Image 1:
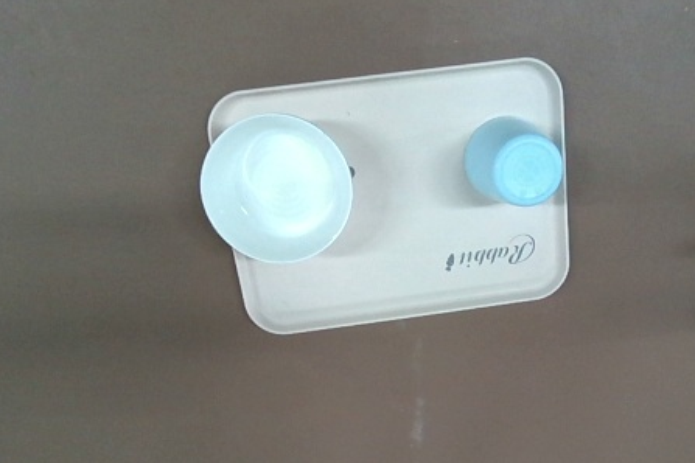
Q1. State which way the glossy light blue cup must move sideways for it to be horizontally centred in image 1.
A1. Left

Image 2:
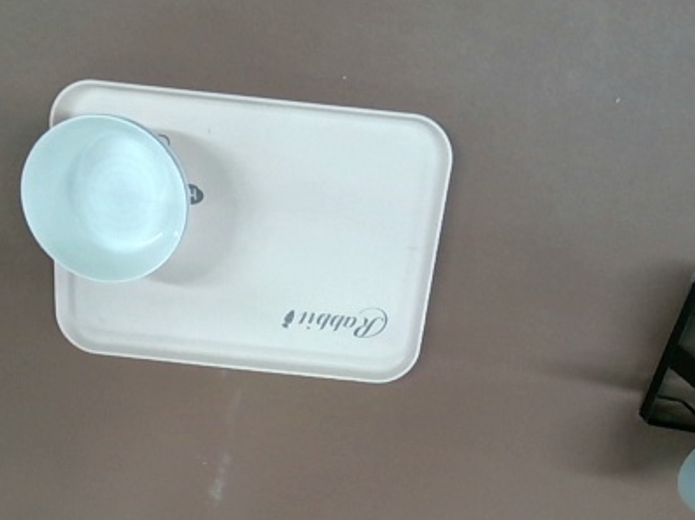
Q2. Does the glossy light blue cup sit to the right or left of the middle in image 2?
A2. Left

